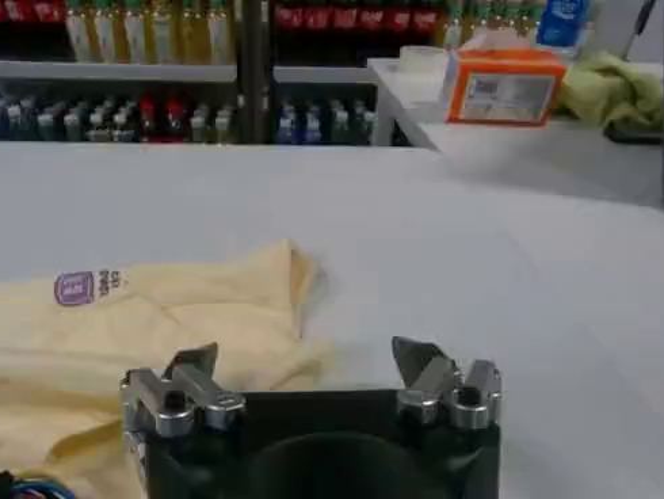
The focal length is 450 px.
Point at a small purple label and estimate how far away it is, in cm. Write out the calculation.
Position in the image: (72, 288)
Edges: (54, 288), (92, 288)
Size in pixels = 92 - 54 = 38 px
True size ≈ 2.7 cm
Distance from the camera = focal length × true size / size in pixels = 450 × 2.7 / 38 = 32.0 cm
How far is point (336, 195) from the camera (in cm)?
46.2
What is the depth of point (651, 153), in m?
0.600
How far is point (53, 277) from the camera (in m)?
0.333
